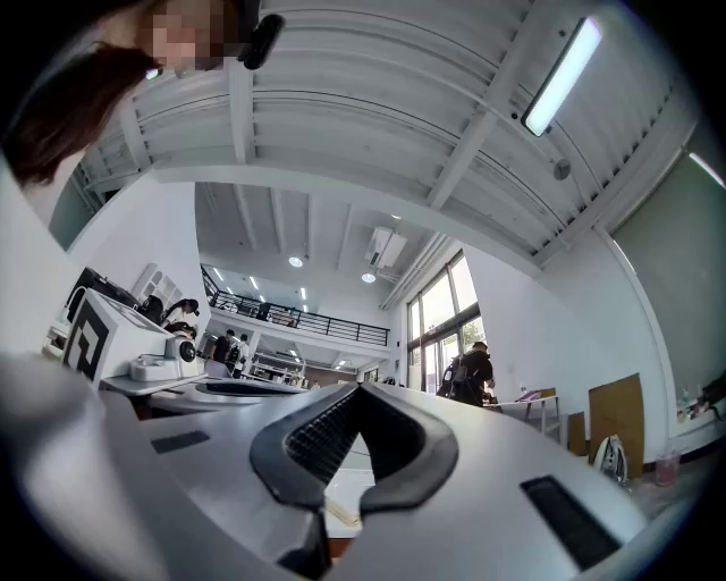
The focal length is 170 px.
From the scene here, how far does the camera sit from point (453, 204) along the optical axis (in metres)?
1.531

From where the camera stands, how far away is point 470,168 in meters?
1.209

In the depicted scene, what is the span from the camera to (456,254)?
172.56 inches

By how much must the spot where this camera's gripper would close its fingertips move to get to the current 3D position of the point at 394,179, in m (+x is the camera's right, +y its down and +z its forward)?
(0.310, -1.189, 1.330)

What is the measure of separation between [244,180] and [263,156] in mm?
315

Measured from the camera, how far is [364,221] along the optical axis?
17.514ft

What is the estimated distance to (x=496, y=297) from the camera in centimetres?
257.3

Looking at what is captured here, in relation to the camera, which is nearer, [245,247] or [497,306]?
[497,306]

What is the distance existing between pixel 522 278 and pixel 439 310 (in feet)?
8.932

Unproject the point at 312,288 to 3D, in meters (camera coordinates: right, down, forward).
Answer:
(-2.162, -0.417, 7.242)

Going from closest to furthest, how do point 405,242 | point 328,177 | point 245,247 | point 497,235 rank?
point 328,177, point 497,235, point 405,242, point 245,247

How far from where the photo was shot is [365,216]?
16.930 ft

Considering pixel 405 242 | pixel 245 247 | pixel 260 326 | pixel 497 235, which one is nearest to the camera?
pixel 497 235

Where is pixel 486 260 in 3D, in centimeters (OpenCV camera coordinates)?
(244.8, -75.6, 293.5)

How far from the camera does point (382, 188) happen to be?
1373 mm

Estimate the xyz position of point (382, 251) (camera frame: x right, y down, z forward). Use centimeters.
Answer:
(66.6, -154.7, 549.5)

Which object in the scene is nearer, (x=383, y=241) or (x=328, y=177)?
(x=328, y=177)

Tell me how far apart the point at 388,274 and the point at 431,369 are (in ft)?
12.362

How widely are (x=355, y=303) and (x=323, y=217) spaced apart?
373.7 centimetres

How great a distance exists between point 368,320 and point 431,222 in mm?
5954

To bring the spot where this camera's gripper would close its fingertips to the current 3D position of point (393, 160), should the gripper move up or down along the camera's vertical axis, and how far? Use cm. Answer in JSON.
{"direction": "up", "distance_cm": 130.4}

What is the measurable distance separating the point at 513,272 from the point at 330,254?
20.699 feet

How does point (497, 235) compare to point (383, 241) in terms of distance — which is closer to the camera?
point (497, 235)

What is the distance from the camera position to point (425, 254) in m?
4.879

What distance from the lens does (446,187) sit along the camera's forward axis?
1.262 m

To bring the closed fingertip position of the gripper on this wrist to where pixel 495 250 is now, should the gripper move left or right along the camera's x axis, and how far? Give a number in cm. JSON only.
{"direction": "right", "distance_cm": 155.1}

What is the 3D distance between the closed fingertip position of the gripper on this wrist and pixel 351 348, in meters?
6.568
